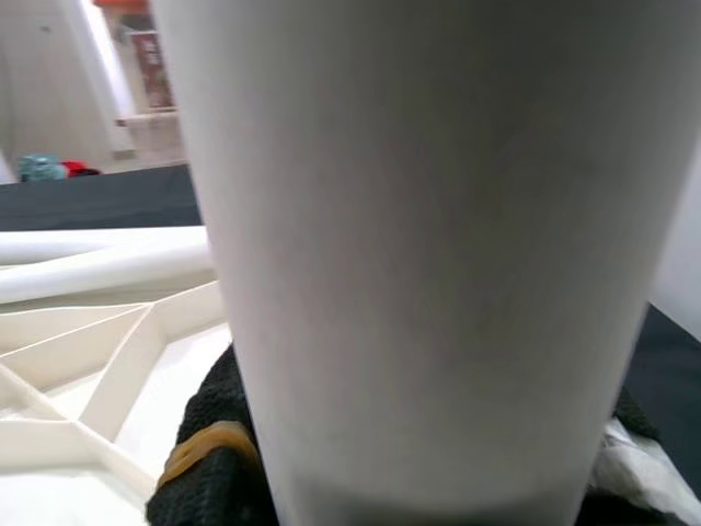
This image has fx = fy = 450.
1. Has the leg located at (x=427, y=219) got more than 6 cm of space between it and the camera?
no
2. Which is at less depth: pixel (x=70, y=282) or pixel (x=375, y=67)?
pixel (x=375, y=67)
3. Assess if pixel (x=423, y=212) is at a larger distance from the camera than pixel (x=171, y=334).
no
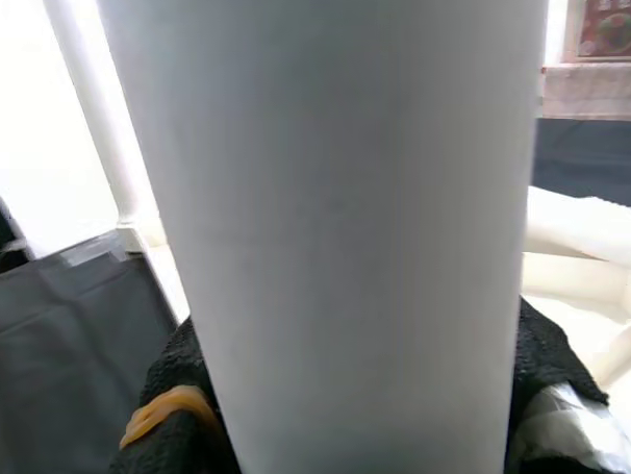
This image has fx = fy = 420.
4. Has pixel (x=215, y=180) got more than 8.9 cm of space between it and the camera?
no
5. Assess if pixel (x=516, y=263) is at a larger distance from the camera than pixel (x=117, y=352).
no
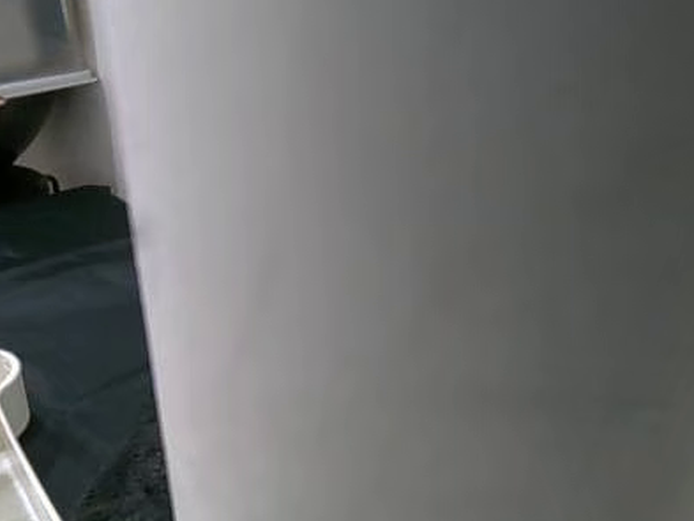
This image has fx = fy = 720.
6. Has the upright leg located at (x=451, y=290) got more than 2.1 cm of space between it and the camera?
yes
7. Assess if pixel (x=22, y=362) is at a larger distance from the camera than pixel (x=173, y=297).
yes
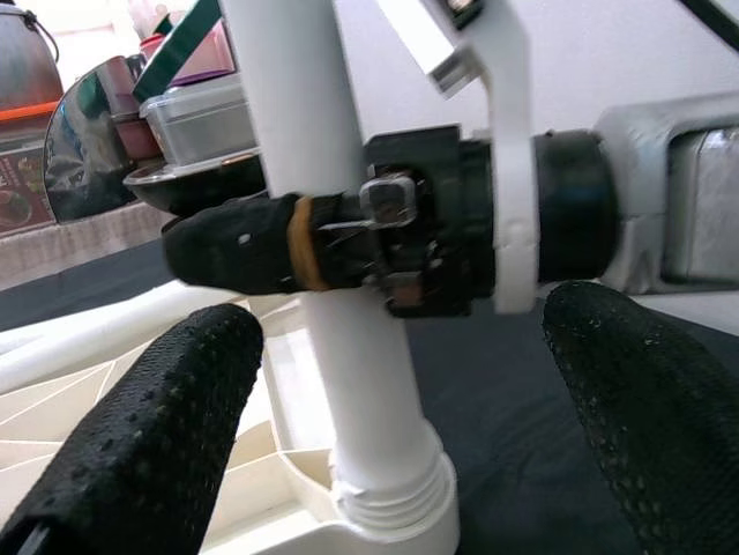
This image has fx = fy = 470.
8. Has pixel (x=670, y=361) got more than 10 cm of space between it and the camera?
no
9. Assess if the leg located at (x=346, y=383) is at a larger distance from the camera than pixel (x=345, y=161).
yes
